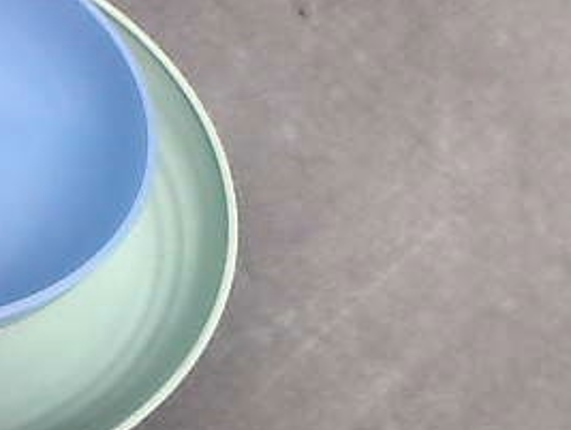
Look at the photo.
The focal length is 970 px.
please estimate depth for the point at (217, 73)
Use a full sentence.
From the lens, the point at (217, 73) is about 40.5 cm away.
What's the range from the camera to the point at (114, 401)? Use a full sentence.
The estimated depth of the point at (114, 401) from the camera is 29.7 cm.
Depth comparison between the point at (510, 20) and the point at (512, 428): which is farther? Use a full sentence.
Between the point at (510, 20) and the point at (512, 428), the one lying at greater depth is the point at (510, 20).
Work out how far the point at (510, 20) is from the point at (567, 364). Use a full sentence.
The vector from the point at (510, 20) to the point at (567, 364) has a length of 18.5 cm.
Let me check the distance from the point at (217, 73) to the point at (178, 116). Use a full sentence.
The straight-line distance between the point at (217, 73) and the point at (178, 116) is 6.4 cm.
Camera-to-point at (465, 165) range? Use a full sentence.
From where the picture was taken, the point at (465, 165) is about 43.0 cm away.
